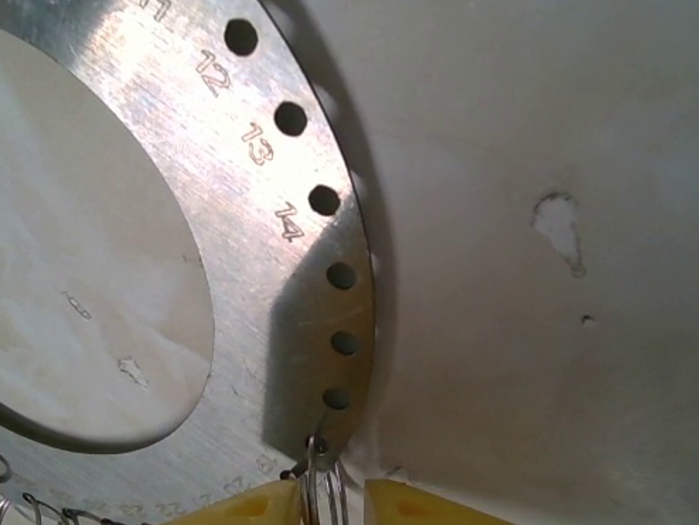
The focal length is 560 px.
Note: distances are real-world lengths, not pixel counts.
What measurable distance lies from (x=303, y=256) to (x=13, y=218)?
0.187ft

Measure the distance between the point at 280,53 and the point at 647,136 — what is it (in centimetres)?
4.5

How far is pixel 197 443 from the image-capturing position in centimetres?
10.8

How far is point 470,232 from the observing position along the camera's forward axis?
3.03 inches

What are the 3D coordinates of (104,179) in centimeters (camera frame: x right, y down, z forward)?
(-4.0, -1.4, 9.0)

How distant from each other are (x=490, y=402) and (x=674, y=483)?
3.0 cm

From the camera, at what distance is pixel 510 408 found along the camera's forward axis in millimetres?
86

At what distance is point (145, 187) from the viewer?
0.088 meters

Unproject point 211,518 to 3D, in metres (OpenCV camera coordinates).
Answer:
(-0.019, 0.035, 0.074)

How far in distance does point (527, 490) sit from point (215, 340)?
5.9cm

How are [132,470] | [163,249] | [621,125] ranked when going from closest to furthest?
[621,125], [163,249], [132,470]

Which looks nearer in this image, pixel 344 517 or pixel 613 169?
pixel 613 169

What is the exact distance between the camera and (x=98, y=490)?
0.121m

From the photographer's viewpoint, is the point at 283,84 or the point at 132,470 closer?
the point at 283,84

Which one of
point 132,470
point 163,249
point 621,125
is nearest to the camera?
point 621,125

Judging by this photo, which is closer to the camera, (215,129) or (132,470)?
(215,129)

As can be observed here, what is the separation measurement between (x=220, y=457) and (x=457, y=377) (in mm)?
52

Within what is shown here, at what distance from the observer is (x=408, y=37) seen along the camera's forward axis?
70 mm

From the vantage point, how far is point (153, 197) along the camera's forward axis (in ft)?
0.291

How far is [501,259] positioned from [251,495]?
0.050 meters

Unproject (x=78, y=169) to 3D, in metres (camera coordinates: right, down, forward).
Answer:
(-0.045, -0.015, 0.090)

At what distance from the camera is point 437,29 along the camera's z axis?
6.8 centimetres

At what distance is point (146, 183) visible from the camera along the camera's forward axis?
88 mm
